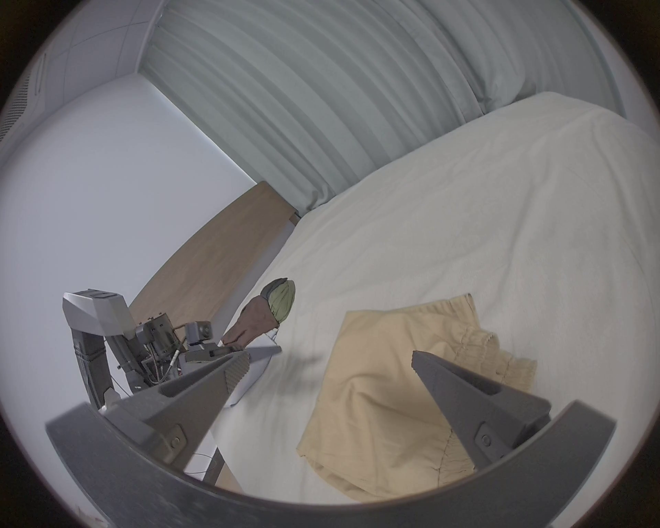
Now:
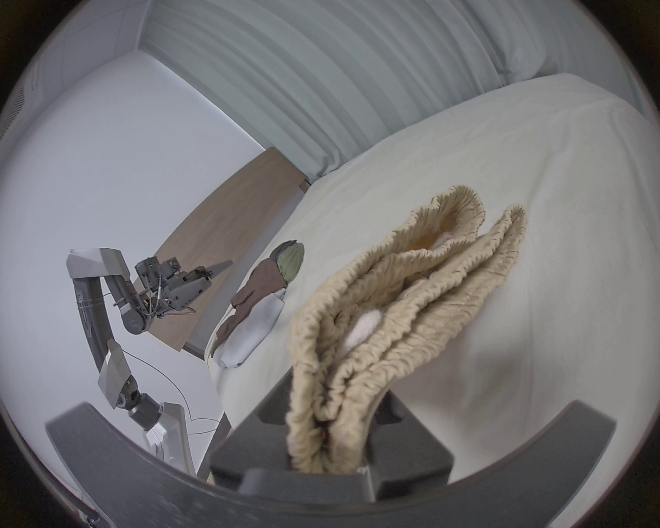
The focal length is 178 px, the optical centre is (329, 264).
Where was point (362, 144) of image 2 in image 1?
[350, 178]
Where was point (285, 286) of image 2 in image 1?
[276, 326]
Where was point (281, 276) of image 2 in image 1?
[272, 316]
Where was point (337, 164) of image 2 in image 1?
[325, 198]
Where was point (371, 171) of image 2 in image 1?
[359, 207]
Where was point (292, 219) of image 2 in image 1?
[282, 253]
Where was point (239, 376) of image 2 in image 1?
[233, 418]
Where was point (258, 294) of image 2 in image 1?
[250, 334]
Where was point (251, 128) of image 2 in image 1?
[243, 161]
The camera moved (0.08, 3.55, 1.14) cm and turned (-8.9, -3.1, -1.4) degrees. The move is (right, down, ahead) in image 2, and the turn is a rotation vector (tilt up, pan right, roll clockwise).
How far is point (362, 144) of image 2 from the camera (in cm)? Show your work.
Match in image 1: (350, 178)
Lens distortion: too large to triangulate
Depth ≈ 105.4 cm
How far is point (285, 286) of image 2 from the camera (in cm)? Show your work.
Match in image 1: (276, 326)
Lens distortion: small
Corrected for the turn = (276, 326) rotated by (8.9, 3.1, 1.4) degrees = (287, 295)
Disparity in y = 295 − 286 = 9 px, too small to triangulate
Depth ≈ 54.1 cm
